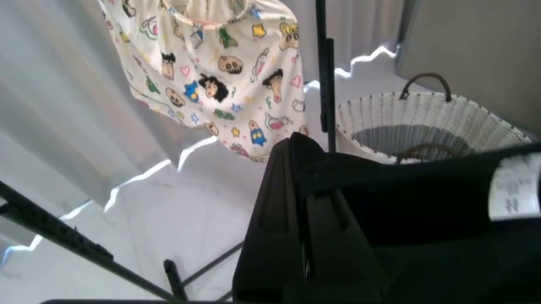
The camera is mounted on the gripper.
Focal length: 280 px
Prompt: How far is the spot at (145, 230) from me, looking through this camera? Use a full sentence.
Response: The distance between the lens and the spot at (145, 230) is 1260 millimetres.

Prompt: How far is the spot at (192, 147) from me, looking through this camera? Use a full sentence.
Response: The distance between the lens and the spot at (192, 147) is 1545 millimetres.

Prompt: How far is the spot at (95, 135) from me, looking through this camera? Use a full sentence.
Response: The distance between the lens and the spot at (95, 135) is 1210 millimetres.

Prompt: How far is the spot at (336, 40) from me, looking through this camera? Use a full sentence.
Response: The distance between the lens and the spot at (336, 40) is 1587 millimetres.

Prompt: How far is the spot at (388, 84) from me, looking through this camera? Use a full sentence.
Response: The distance between the lens and the spot at (388, 84) is 1651 millimetres.

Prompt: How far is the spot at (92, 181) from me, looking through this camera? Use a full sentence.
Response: The distance between the lens and the spot at (92, 181) is 1300 millimetres.

